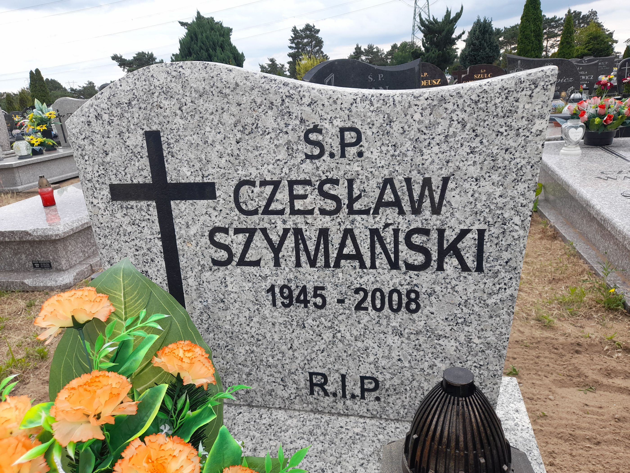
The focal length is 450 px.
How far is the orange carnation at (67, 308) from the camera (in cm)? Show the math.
Opposite edges: (34, 324), (107, 295)
True size ≈ 8.7 cm
Size in the image = √((107 − 34)² + (324 − 295)²) = 79 px
Depth = focal length × true size / size in the image = 450 × 8.7 / 79 = 49.6 cm
